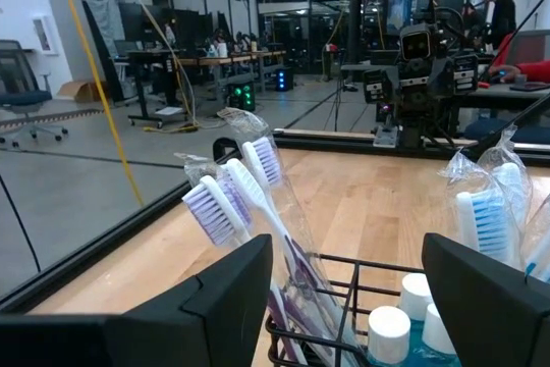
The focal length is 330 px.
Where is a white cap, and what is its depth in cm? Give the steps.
Position in the image: (388, 335)
Endpoints: (368, 333), (408, 336)
Apparent size = sqrt((408 - 368)^2 + (336 - 333)^2) = 40 px
Physical size: about 2.1 cm
Depth = focal length * physical size / apparent size = 330 * 2.1 / 40 = 17.3 cm
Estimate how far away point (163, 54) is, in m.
4.424
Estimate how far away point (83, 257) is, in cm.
38.0
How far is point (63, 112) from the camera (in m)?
4.974
